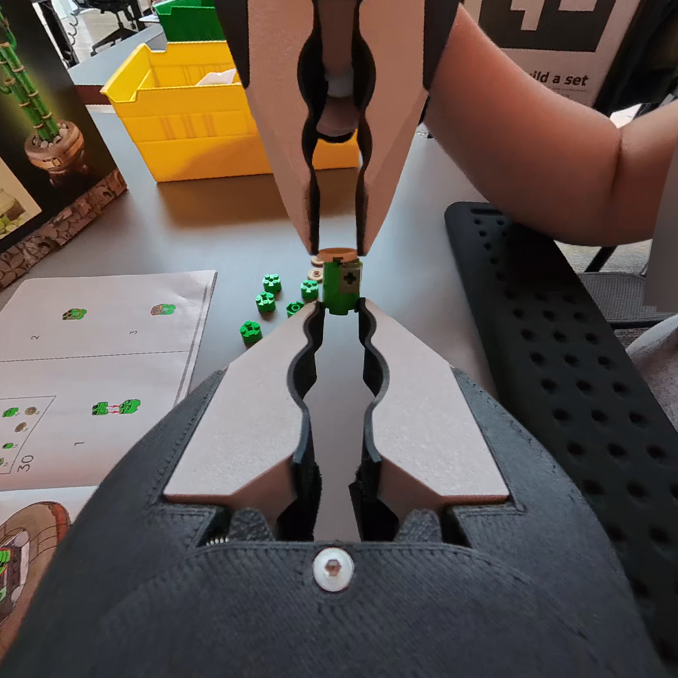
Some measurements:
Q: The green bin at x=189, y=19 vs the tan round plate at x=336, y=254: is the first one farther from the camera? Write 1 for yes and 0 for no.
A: 1
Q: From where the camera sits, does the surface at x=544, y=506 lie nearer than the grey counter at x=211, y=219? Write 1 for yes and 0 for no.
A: 1
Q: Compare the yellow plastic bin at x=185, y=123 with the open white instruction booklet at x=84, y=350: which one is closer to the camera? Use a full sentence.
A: The yellow plastic bin at x=185, y=123 and the open white instruction booklet at x=84, y=350 differ in depth, and the closer of them is the open white instruction booklet.
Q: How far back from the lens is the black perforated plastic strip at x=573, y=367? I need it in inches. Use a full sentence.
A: From the lens, the black perforated plastic strip at x=573, y=367 is about 9 inches away.
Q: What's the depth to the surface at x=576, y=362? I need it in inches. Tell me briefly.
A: The camera depth at the surface at x=576, y=362 is 9 inches.
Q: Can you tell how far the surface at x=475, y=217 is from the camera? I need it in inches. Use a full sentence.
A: The distance between the camera and the surface at x=475, y=217 comes out to 14 inches.
